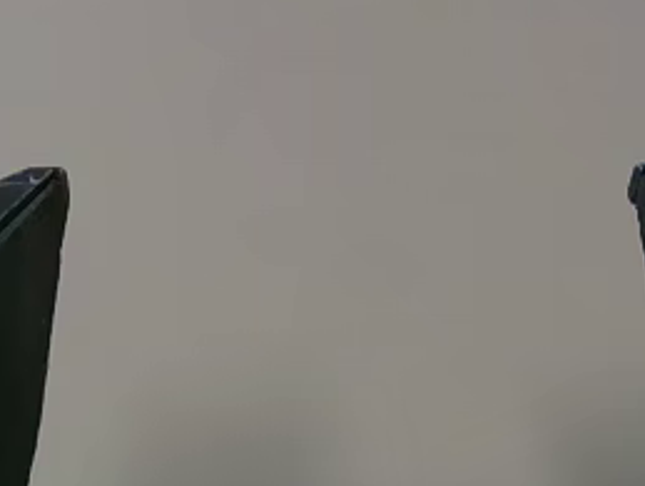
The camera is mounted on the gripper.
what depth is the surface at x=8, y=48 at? 0.287 m
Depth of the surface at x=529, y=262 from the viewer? 0.234 m
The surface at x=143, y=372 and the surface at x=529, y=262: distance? 0.093 m
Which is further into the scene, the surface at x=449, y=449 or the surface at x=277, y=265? the surface at x=277, y=265
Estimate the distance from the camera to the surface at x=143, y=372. 0.204 m
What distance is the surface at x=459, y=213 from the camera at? 0.245 m
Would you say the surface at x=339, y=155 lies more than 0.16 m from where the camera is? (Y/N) Y
